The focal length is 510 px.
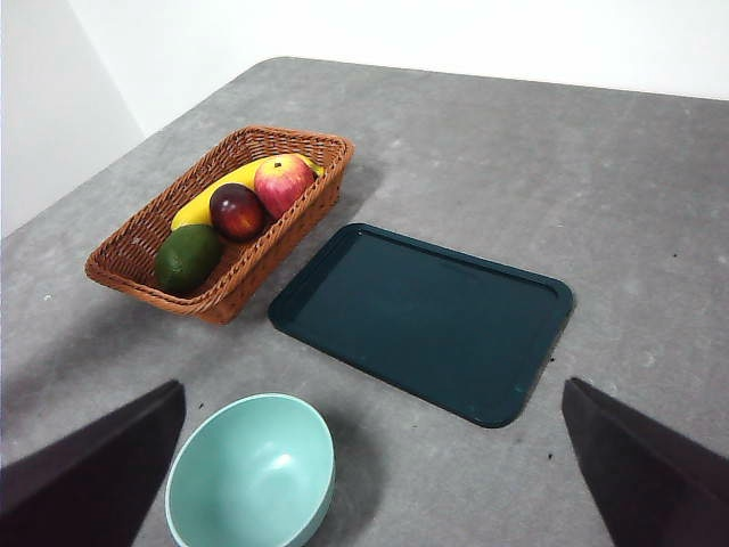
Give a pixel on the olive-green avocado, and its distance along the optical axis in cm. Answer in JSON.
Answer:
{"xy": [188, 255], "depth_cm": 54.3}

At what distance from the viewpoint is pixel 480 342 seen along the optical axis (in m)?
0.459

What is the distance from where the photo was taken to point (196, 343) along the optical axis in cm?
52.9

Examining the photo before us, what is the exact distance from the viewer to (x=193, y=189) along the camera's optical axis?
25.39 inches

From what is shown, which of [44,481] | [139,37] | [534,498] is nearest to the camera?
[44,481]

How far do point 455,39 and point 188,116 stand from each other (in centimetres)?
47.2

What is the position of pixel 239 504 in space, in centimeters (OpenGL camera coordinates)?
(-10.1, -17.5, -38.9)

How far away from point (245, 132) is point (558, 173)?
1.322ft

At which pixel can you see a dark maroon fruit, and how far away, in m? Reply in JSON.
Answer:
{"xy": [238, 209], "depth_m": 0.573}

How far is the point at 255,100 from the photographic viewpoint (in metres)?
0.902

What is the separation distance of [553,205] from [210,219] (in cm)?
38.9

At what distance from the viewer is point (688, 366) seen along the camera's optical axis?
0.412 meters

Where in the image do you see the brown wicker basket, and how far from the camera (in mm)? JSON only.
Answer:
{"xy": [137, 246], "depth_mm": 595}

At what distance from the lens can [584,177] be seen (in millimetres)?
595

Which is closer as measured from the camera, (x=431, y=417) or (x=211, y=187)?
(x=431, y=417)

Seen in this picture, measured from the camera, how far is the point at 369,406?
44.0cm

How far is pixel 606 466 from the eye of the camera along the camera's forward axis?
103 mm

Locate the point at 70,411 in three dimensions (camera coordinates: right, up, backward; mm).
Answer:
(-292, -135, -496)

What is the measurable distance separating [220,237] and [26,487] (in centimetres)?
56.8

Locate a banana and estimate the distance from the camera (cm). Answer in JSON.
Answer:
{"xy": [205, 195], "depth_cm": 61.8}

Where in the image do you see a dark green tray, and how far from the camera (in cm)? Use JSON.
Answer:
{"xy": [422, 319], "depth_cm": 49.0}

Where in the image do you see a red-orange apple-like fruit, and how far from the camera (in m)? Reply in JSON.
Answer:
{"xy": [283, 185], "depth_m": 0.571}

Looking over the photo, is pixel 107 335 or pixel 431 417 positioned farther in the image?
pixel 107 335
